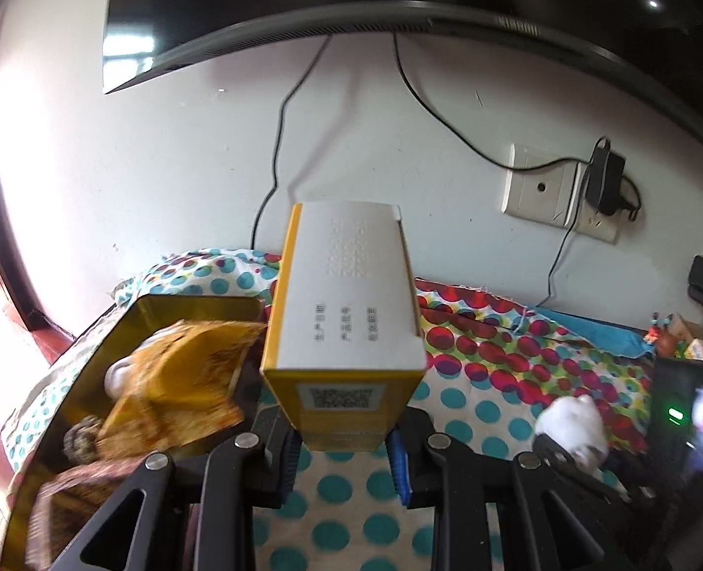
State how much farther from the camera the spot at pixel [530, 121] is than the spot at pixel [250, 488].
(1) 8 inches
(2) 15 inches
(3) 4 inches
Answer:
1
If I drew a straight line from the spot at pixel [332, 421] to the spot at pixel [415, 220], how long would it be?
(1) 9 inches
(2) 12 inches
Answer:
2
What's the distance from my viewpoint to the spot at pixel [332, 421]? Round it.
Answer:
3 inches
